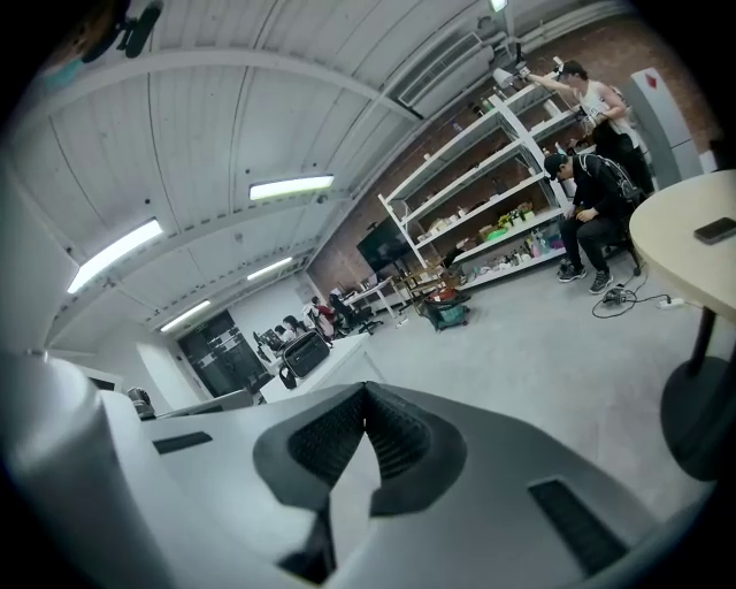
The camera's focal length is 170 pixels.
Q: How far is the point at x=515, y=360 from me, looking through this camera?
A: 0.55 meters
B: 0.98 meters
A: B
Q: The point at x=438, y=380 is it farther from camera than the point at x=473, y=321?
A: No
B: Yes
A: A
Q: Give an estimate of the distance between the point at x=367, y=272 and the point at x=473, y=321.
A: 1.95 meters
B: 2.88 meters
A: B
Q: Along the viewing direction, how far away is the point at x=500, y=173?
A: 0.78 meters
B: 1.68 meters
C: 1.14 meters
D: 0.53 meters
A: B
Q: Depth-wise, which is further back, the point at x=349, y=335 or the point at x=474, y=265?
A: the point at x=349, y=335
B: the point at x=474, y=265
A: A
